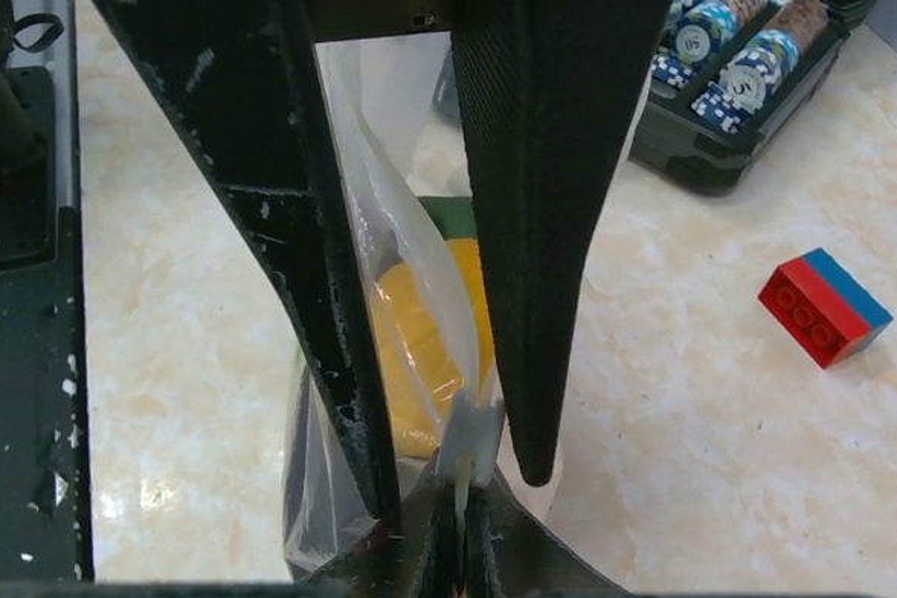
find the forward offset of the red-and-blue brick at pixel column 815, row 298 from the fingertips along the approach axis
Roughly 21 cm.
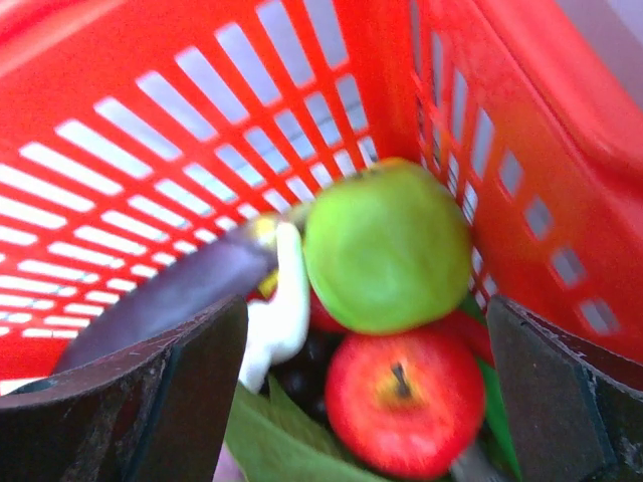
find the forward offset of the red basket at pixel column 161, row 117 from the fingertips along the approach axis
Roughly 6 cm.
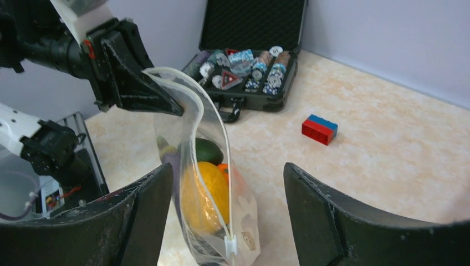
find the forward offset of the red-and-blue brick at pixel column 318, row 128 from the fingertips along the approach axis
Roughly 25 cm.
